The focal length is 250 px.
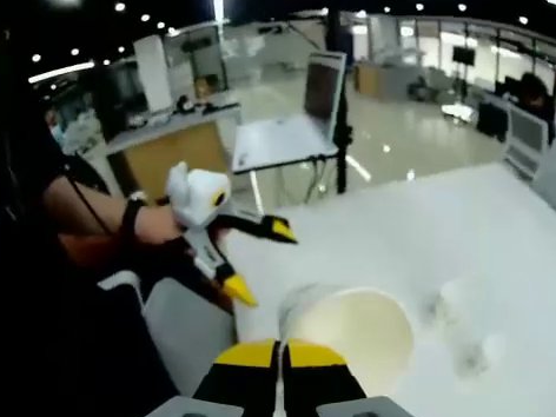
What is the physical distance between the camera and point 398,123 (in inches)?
135.60

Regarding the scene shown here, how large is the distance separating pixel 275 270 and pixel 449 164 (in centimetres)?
282.3

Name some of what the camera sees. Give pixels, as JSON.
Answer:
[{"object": "cup", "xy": [353, 331]}]

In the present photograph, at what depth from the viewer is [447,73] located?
3.44 m

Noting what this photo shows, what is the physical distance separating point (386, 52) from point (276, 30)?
239.2 centimetres

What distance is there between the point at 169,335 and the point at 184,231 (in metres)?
0.15

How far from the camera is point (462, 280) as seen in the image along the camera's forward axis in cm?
41.8

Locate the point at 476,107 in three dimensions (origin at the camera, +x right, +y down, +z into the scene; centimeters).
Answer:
(371.8, -200.9, 332.7)

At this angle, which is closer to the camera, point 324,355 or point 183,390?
point 324,355

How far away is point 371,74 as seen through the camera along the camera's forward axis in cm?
408.6

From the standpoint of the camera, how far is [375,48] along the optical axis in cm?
391.9

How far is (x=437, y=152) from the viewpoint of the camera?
2632mm

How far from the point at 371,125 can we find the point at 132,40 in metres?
5.11

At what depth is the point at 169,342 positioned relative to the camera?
28.3 cm

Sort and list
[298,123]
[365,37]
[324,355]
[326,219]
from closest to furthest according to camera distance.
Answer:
[324,355]
[326,219]
[298,123]
[365,37]

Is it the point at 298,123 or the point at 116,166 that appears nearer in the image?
the point at 298,123

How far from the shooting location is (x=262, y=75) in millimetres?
5004

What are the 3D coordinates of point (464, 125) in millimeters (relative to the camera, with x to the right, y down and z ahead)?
(3348, -1586, 3412)
